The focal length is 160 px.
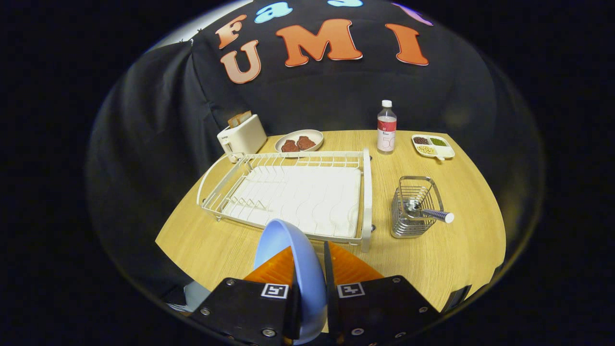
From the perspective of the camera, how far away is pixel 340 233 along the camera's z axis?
0.303 m

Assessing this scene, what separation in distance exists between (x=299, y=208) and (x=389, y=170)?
0.905 feet

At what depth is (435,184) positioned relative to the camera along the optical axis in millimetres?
219

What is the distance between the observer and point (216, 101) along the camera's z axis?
72.8 cm

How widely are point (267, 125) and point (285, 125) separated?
112mm

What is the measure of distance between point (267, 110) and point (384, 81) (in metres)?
0.592

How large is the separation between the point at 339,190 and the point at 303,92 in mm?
549

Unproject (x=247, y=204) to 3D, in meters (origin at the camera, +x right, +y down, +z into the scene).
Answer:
(-0.176, 0.080, 0.400)

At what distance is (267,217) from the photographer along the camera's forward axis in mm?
363

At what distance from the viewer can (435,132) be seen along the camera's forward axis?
563 millimetres

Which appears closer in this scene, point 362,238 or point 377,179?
point 362,238

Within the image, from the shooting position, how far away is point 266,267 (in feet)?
0.303

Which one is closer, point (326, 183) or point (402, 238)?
point (402, 238)

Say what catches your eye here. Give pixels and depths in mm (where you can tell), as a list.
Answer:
- blue plate (309, 269)
- basket (415, 206): 281 mm
- emptied dish rack (288, 192): 408 mm

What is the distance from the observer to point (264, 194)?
417 millimetres

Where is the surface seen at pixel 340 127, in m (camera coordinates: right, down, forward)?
(0.140, -0.284, 0.710)

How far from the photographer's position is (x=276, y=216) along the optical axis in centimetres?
36.0
